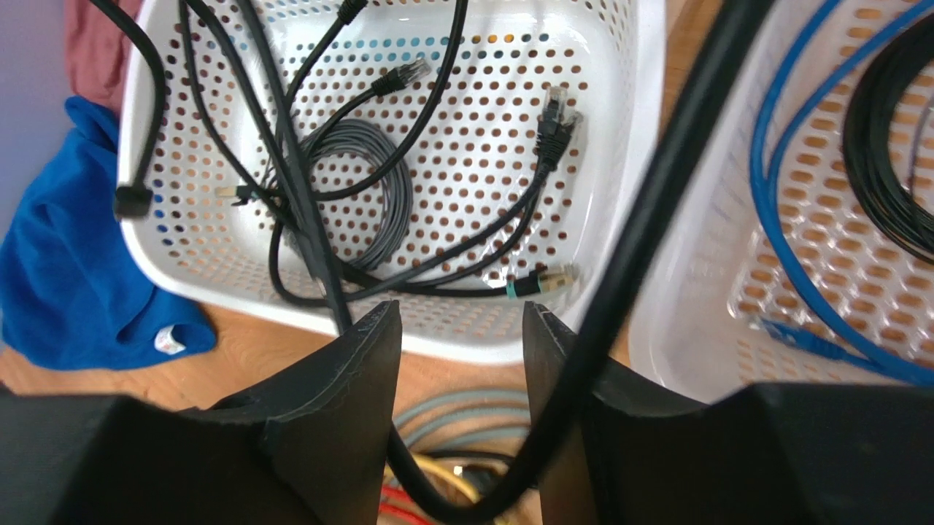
After mirroring the image horizontally, which of the two has the smaller x coordinate, the grey coil at pixel (397,195) or the black coil at pixel (878,165)? -> the black coil
Suppose the picture is mirrored top-to-bottom. Is the black coil at pixel (878,165) then to the right or left of the grey coil at pixel (397,195)? -> right
